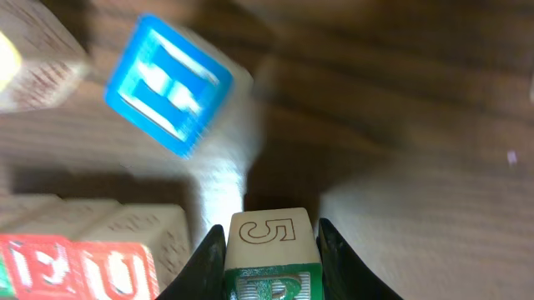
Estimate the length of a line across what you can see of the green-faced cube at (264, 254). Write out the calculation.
Physical size: about 2.9 cm
Edge pixels: (226, 254), (318, 254)
Apparent size = 318 - 226 = 92 px
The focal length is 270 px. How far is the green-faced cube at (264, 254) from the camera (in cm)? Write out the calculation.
Depth = focal length * physical size / apparent size = 270 * 2.9 / 92 = 8.5 cm
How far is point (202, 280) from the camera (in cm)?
6.4
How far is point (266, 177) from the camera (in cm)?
11.3
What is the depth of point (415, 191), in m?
0.106
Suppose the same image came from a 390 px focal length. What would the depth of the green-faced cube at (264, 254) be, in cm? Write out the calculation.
Depth = focal length * physical size / apparent size = 390 * 2.9 / 92 = 12.3 cm
